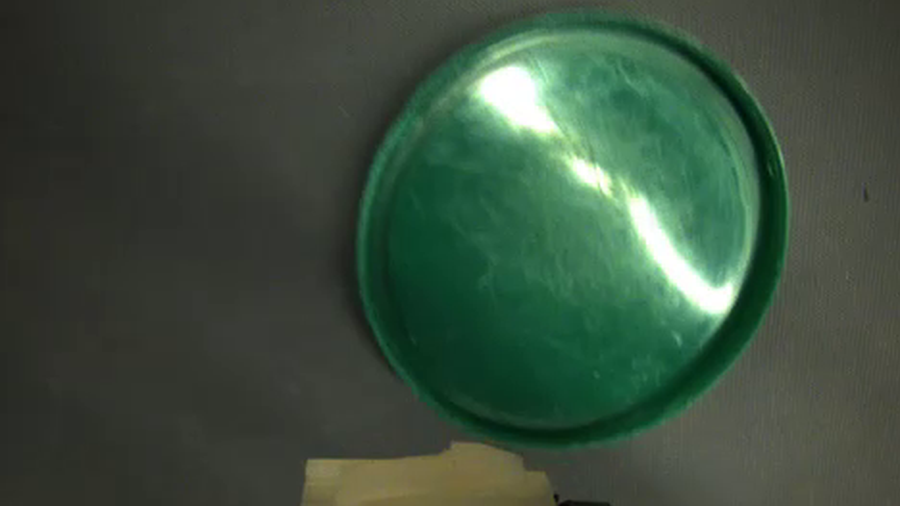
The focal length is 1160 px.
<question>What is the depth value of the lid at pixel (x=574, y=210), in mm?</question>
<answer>222 millimetres</answer>
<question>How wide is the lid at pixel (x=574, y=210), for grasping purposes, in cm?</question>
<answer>7.9 centimetres</answer>
